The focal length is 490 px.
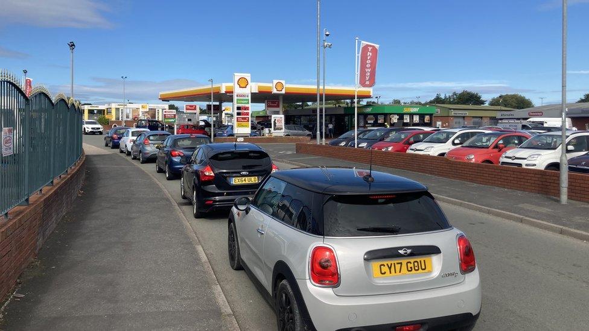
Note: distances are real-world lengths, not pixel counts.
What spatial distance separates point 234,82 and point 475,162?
2385cm

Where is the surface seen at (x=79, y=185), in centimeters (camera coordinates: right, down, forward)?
(-569, 53, 1300)

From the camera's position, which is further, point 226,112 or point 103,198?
point 226,112

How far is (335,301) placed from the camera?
3.55 meters

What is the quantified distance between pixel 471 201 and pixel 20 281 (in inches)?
377

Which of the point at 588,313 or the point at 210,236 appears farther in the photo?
the point at 210,236

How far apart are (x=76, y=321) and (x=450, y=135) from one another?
1761 cm

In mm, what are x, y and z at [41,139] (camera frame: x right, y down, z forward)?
(-4002, -410, 7754)

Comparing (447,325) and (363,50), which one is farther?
(363,50)

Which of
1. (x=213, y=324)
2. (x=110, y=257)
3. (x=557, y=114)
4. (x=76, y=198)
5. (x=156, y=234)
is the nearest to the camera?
(x=213, y=324)

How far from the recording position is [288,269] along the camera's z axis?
155 inches

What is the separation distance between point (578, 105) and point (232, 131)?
4124cm

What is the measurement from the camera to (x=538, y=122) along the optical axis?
35.3m

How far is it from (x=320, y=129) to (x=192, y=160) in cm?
4232

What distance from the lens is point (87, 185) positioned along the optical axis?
14297 mm

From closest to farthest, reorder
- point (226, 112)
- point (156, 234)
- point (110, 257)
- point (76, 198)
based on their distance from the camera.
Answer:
point (110, 257) < point (156, 234) < point (76, 198) < point (226, 112)

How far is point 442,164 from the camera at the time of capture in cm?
1614

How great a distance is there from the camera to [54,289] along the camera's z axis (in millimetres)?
5426

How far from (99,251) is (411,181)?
186 inches

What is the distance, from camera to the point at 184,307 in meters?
5.00

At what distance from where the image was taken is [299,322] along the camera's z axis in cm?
377

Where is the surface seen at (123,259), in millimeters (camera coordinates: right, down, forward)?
(-2311, 1272, 6625)

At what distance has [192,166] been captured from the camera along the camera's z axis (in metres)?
10.6
